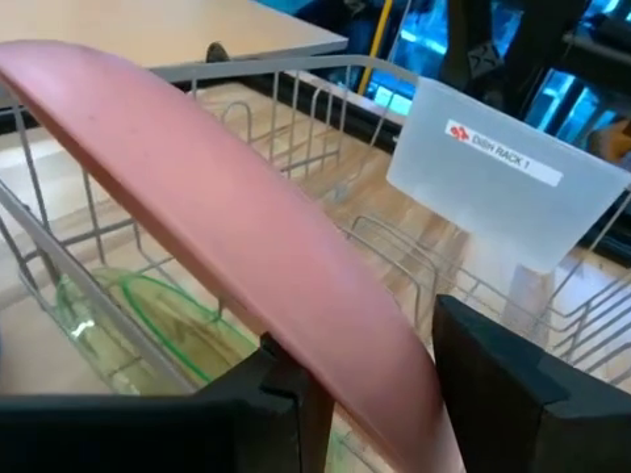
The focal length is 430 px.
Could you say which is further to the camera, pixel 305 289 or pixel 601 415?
pixel 305 289

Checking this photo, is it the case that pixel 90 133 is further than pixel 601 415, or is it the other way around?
pixel 90 133

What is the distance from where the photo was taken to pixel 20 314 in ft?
0.902

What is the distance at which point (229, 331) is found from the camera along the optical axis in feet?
0.972

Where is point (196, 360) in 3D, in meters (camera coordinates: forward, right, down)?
(0.272, -0.075, 0.079)

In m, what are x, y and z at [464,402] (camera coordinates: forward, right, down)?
(0.081, 0.029, 0.032)

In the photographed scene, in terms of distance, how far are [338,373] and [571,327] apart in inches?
16.02

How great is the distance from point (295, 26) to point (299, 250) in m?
1.229

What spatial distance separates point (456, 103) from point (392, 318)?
286 millimetres

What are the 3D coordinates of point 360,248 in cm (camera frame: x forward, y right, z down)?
(41.3, 4.4, 1.2)

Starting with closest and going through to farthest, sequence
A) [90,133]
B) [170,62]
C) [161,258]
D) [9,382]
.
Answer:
[90,133] < [9,382] < [161,258] < [170,62]

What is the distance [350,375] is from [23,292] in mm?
297

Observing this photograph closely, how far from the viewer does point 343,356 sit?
7.0cm

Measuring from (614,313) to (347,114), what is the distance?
44.9 centimetres

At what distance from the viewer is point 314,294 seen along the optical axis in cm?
7.1

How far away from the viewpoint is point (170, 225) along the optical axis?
6.7 centimetres

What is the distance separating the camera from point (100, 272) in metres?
0.313

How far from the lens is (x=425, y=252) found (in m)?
0.435

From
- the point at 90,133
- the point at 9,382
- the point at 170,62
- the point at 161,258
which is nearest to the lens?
the point at 90,133

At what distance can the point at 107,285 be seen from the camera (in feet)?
0.985

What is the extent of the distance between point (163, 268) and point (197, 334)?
0.235 ft

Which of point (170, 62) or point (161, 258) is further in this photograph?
point (170, 62)

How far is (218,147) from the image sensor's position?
0.264 feet
